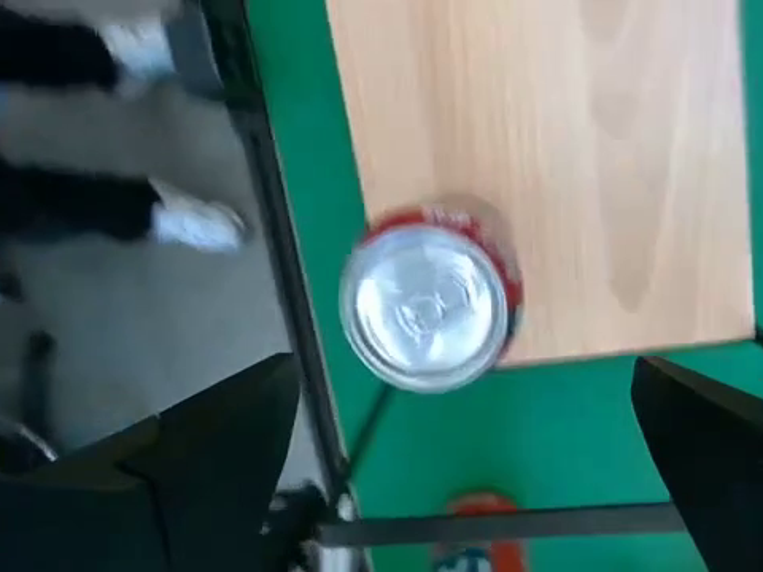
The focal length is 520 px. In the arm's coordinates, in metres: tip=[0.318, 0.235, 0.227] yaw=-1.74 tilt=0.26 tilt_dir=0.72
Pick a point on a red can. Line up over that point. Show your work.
Red can: at (431, 310)
Going straight down, the gripper lands at: (486, 312)
Gap right in the picture ≈ -0.018 m
Gap up in the picture ≈ -0.001 m
Picture right, in the arm's axes = (cos(yaw), sin(yaw)) = (cos(-1.74), sin(-1.74)) = (-0.168, -0.986)
Picture up, in the arm's axes = (-sin(yaw), cos(yaw)) = (0.986, -0.168)
Move = gap right × picture right + gap up × picture up = -0.018 × (-0.168, -0.986) + (-0.001) × (0.986, -0.168) = (0.002, 0.018) m
Target = tip + move = (0.318, 0.235) + (0.002, 0.018) = (0.320, 0.253) m
Distance to move = √(0.002² + 0.018²) = 0.018 m
Already lined up (within 0.02 m)? 0.018 < 0.02, so yes
